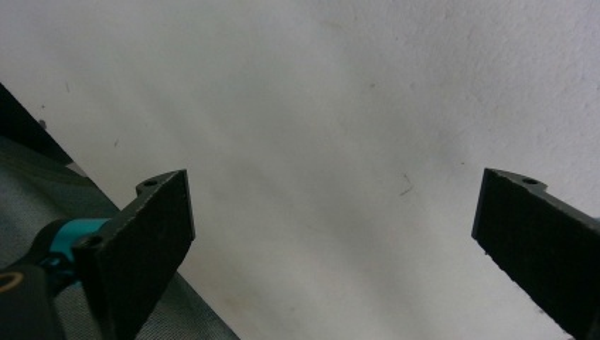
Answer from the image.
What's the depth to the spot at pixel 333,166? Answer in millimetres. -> 110
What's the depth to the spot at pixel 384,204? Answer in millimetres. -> 115
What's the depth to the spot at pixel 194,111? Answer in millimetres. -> 105
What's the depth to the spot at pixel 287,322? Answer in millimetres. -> 131
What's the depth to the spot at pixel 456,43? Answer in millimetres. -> 97
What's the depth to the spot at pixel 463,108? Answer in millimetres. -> 104
